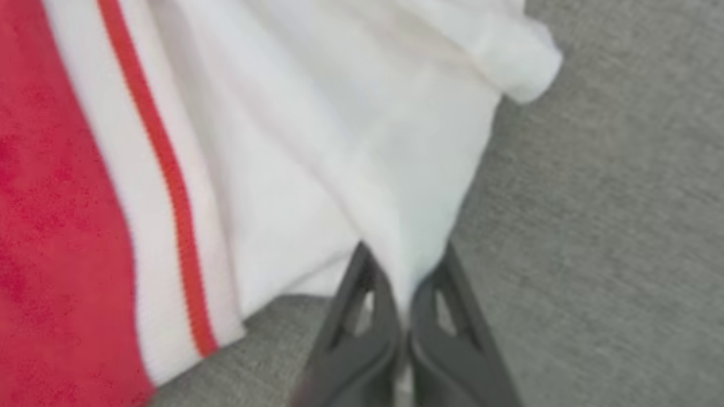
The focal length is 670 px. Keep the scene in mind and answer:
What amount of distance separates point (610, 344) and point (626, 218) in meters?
0.028

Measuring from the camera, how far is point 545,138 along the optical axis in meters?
0.145

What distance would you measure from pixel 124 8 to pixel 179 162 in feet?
0.108

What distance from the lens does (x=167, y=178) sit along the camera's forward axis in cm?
13.1

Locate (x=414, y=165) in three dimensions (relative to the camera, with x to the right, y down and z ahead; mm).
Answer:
(10, -7, 118)

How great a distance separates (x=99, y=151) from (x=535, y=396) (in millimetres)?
105

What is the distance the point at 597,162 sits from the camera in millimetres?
145

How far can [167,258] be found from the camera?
0.433 ft

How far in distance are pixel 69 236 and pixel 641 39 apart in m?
0.132

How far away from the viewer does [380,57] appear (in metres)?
0.128

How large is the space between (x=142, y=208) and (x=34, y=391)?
0.045 m

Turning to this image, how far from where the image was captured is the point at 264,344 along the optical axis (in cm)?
14.3

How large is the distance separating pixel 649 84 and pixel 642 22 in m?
0.015

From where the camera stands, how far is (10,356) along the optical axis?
0.138 m

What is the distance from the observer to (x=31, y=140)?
13.5 cm

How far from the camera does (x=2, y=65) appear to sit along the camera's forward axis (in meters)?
0.133

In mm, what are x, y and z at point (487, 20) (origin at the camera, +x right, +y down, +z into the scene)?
(24, -36, 127)

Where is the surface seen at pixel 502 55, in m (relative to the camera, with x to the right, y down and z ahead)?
(0.027, -0.029, 0.127)
